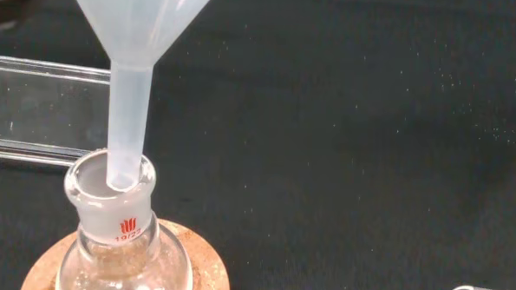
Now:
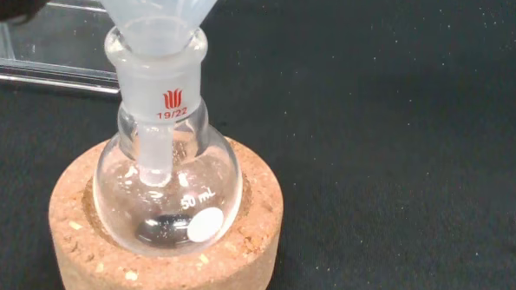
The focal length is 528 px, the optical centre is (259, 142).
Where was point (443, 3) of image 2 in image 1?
[402, 67]
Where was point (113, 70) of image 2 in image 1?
[85, 145]
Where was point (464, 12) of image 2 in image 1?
[421, 77]
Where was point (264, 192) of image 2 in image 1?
[213, 285]
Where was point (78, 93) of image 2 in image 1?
[52, 169]
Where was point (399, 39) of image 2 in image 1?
[357, 107]
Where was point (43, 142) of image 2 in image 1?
[17, 223]
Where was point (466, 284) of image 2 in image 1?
out of view
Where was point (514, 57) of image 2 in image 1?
[463, 126]
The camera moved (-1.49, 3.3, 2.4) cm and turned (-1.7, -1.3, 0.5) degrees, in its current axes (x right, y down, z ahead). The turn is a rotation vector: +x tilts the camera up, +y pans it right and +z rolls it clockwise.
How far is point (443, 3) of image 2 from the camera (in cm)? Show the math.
Same point in image 1: (402, 67)
Lens distortion: small
Corrected for the turn = (402, 67) rotated by (1.7, 1.3, -0.5) degrees = (415, 49)
Shift in y = 49 - 3 = 46 px
Pixels from centre = 49 - 142 = -93 px
Depth = (focal length · move down - pixels from centre · move ahead) / shift = (528 · 3.3 - (-93) · 2.4) / 46 = (1742.4 - (-223.2)) / 46 = 1965.6 / 46 = 42.7 cm
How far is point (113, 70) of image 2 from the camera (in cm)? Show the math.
Same point in image 1: (85, 145)
Lens distortion: small
Corrected for the turn = (85, 145) rotated by (1.7, 1.3, -0.5) degrees = (98, 131)
Shift in y = 131 - 70 = 61 px
Pixels from centre = 131 - 142 = -11 px
Depth = (focal length · move down - pixels from centre · move ahead) / shift = (528 · 3.3 - (-11) · 2.4) / 61 = (1742.4 - (-26.4)) / 61 = 1768.8 / 61 = 29.0 cm
